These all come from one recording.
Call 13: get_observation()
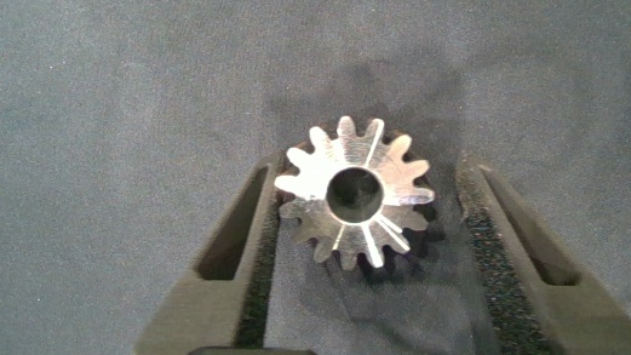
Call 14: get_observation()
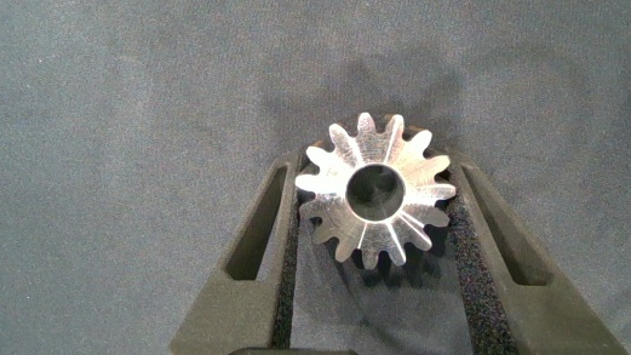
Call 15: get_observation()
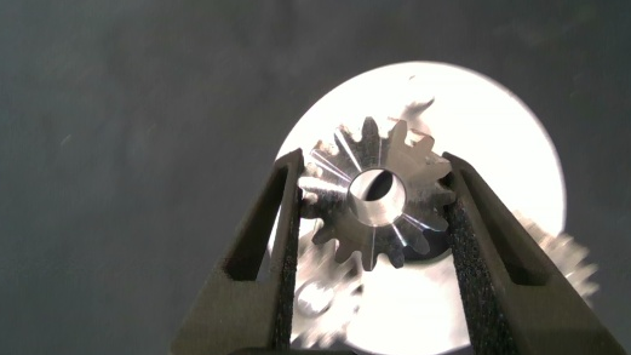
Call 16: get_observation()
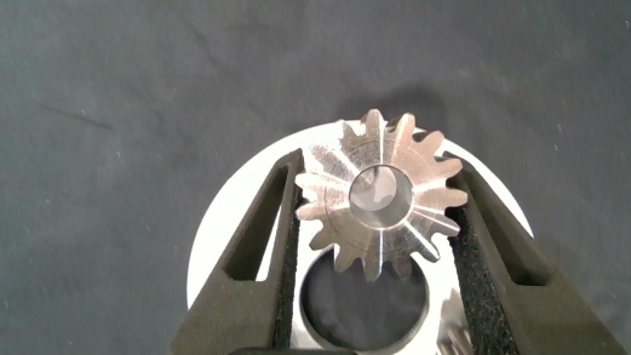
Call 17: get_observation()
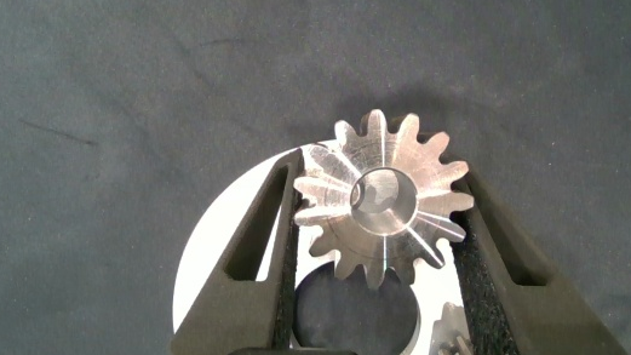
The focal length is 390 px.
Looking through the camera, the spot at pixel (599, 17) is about 13.7 cm away.
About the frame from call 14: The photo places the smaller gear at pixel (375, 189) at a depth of 11.2 cm.
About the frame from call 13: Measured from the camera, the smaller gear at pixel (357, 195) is 11.6 cm away.
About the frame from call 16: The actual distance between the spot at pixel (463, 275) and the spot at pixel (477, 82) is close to 8.2 cm.
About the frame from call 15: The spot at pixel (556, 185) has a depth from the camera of 17.8 cm.
